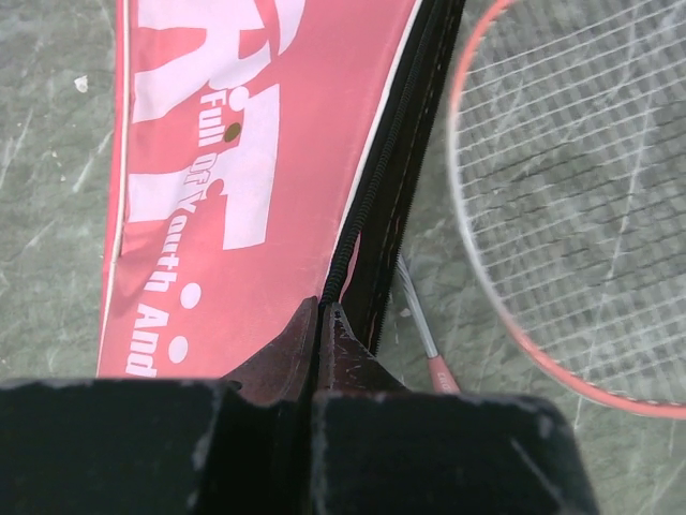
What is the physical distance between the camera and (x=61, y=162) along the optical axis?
0.265 m

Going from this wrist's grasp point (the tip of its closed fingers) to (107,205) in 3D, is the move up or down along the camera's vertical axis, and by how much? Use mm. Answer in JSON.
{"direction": "up", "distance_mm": 53}

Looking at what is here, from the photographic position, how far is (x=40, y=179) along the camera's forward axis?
264 millimetres

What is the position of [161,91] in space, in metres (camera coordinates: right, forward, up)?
(-0.102, 0.236, 0.096)

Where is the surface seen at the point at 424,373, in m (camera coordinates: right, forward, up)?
(0.057, 0.287, -0.078)

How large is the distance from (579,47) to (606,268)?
159 millimetres

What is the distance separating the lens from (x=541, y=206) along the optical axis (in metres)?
0.294

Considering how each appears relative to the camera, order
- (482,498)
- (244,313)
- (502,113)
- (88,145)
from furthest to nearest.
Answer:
(502,113), (88,145), (244,313), (482,498)

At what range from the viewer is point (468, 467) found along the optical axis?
31 mm

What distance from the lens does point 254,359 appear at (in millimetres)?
91

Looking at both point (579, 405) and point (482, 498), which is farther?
point (579, 405)

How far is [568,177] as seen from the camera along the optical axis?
0.970 ft

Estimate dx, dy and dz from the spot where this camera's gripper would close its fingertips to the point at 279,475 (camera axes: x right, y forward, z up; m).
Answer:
(-0.003, -0.088, -0.014)

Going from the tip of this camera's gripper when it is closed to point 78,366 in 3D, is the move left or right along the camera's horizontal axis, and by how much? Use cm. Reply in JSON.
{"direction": "left", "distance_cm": 16.3}

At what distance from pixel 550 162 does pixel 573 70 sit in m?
0.068

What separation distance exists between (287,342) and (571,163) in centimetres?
27.7

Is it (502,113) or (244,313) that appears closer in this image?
(244,313)

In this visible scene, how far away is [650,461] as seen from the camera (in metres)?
0.303

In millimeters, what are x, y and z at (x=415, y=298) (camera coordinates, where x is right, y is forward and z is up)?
(50, 285, -26)

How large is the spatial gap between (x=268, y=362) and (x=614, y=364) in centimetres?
30.4

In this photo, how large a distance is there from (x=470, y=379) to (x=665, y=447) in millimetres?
158

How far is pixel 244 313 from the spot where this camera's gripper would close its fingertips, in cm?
4.5

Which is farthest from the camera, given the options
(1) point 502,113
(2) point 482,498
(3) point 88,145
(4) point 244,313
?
(1) point 502,113

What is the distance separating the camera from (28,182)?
0.864 feet

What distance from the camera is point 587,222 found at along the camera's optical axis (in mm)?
297

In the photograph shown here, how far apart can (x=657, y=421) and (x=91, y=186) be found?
427mm

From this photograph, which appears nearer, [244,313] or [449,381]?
[244,313]
